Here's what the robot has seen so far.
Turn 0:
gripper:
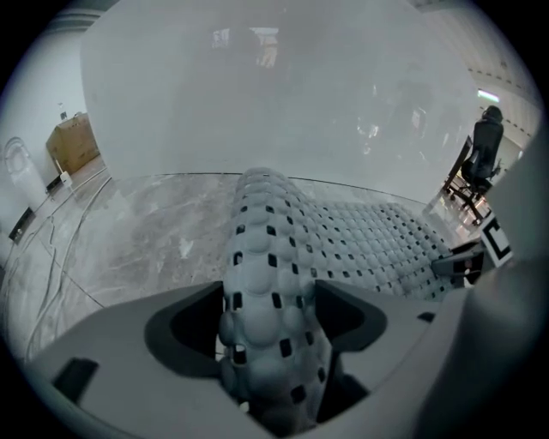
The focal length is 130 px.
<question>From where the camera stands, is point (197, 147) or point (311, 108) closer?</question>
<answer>Point (311, 108)</answer>
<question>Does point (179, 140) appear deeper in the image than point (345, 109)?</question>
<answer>Yep</answer>
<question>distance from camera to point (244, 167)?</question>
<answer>About 11.4 in</answer>
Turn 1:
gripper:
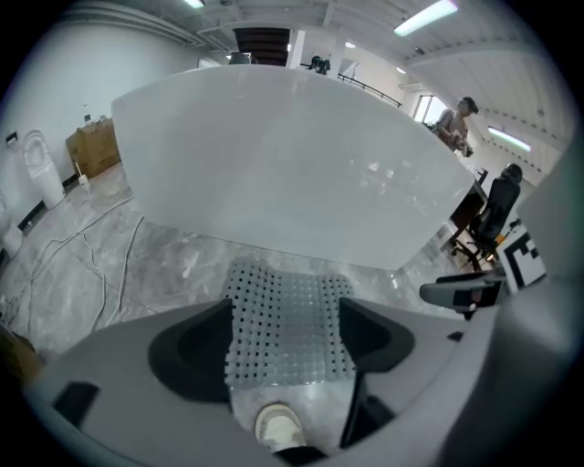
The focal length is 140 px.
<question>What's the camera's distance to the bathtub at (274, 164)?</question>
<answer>About 13.0 in</answer>
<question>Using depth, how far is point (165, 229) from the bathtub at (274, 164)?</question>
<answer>About 21.3 in</answer>
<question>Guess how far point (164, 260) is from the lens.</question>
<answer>About 15.3 in</answer>
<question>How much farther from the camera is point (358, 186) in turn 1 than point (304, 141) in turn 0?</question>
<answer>3.9 in</answer>
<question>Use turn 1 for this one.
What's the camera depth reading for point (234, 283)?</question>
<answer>About 15.7 in</answer>
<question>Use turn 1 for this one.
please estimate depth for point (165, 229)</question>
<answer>About 18.7 in</answer>
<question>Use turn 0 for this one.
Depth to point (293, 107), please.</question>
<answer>About 8.2 in</answer>
